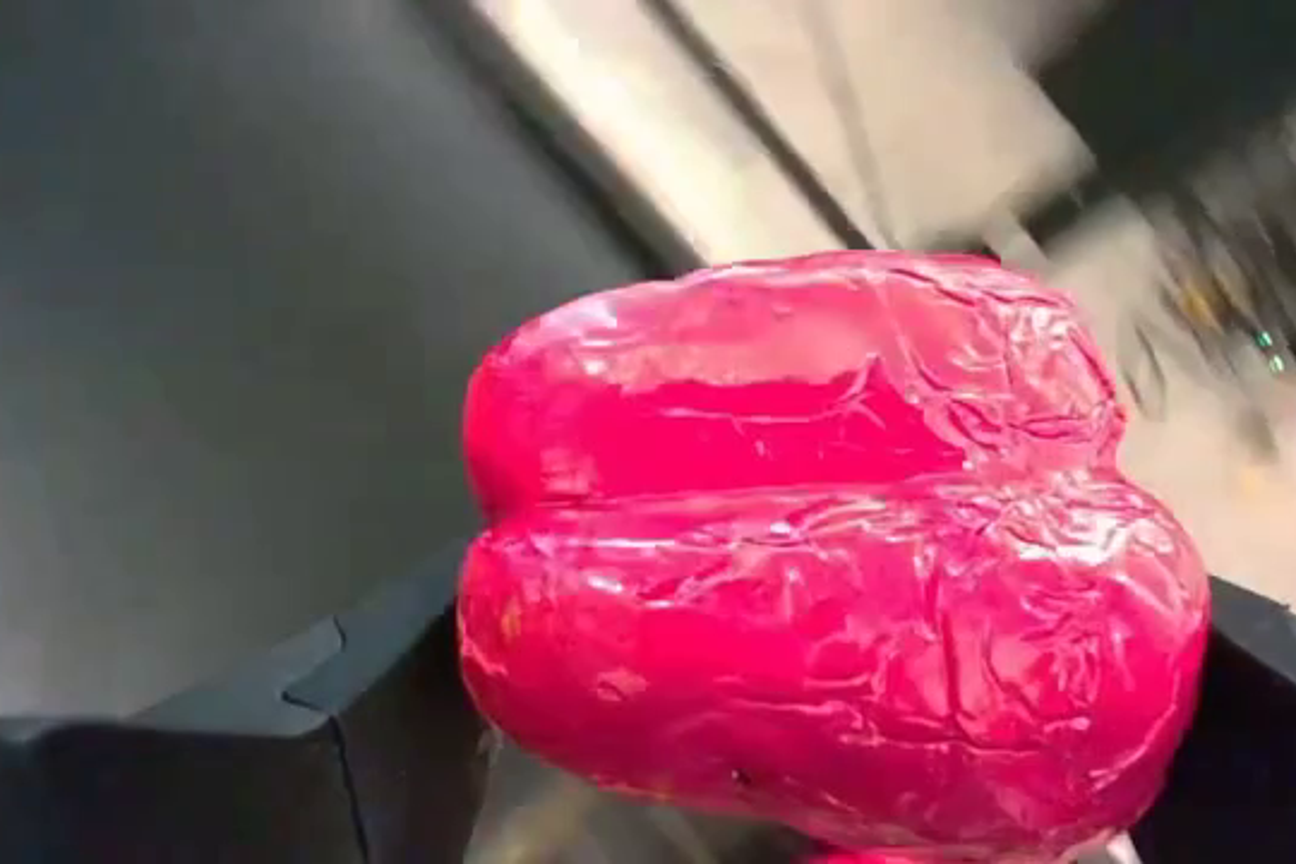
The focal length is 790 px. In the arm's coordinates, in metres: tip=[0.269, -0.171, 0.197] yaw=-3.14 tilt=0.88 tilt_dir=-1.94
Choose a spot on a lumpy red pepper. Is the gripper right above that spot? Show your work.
Lumpy red pepper: at (829, 577)
Going straight down, the gripper lands at: (812, 567)
Offset right in the picture ≈ -0.020 m (measured parallel to the ground, though from here the point appears right of the landing spot)
Offset up in the picture ≈ -0.012 m
Picture right, in the arm's axes = (cos(yaw), sin(yaw)) = (cos(-3.14), sin(-3.14)) = (-1.000, -0.002)
Picture up, in the arm's axes = (-sin(yaw), cos(yaw)) = (0.002, -1.000)
Move = offset right · picture right + offset up · picture up = -0.020 · (-1.000, -0.002) + (-0.012) · (0.002, -1.000) = (0.020, 0.012) m
New position = tip + move = (0.269, -0.171) + (0.020, 0.012) = (0.289, -0.159) m
Length of the move = √(0.020² + 0.012²) = 0.023 m
Lined up (within 0.02 m)? 0.023 ≥ 0.02, so no
